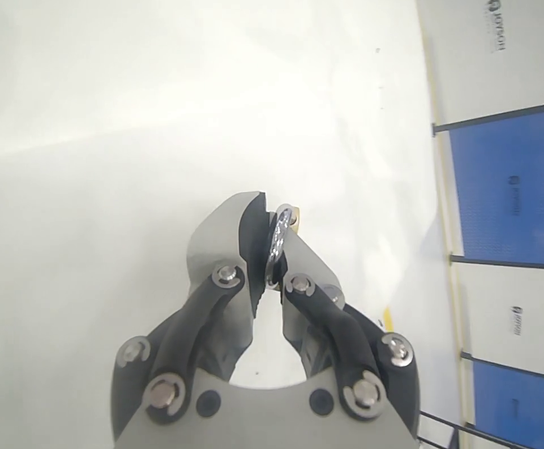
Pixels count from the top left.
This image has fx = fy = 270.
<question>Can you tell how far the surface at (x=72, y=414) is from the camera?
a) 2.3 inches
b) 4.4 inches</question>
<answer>b</answer>
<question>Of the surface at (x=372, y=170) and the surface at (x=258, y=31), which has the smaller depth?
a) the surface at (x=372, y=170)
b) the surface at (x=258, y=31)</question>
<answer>b</answer>
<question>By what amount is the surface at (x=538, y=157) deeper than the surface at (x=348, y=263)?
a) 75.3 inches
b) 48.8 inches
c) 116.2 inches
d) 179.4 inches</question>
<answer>a</answer>
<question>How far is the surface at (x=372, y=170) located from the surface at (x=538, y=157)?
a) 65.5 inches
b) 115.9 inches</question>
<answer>b</answer>
